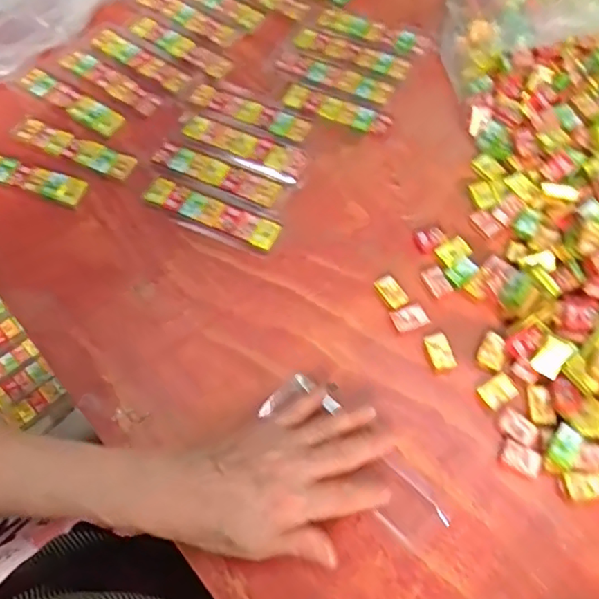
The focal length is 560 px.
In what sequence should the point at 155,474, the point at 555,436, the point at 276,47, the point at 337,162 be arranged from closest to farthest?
the point at 155,474
the point at 555,436
the point at 337,162
the point at 276,47

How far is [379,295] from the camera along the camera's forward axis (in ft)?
1.424

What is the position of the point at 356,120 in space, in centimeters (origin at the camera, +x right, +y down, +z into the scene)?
(5.2, -16.4, 51.1)

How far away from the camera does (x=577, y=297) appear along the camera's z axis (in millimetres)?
423

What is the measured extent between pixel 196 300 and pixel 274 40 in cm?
29.7

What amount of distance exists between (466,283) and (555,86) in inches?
8.72

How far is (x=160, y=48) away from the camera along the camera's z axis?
22.32 inches

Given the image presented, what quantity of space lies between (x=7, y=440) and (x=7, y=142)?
1.012 feet

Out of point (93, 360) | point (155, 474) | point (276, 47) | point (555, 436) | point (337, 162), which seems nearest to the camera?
point (155, 474)

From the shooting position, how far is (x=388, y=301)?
1.412ft

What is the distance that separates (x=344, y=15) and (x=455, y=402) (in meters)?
0.421

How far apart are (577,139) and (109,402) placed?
0.439 meters

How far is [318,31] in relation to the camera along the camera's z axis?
0.570 metres

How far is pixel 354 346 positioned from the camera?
0.428 metres

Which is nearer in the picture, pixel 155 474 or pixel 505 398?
pixel 155 474

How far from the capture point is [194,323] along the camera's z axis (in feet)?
1.415

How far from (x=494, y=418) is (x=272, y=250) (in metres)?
0.212

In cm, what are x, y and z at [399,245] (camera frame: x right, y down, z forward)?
(8.2, -4.4, 45.8)

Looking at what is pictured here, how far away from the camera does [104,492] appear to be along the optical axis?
0.331 m

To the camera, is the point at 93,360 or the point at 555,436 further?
the point at 93,360

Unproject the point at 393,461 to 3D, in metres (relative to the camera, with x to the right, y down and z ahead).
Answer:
(0.063, 0.108, 0.373)

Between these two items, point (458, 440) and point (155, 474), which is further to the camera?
point (458, 440)

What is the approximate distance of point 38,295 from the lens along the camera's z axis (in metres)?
0.453
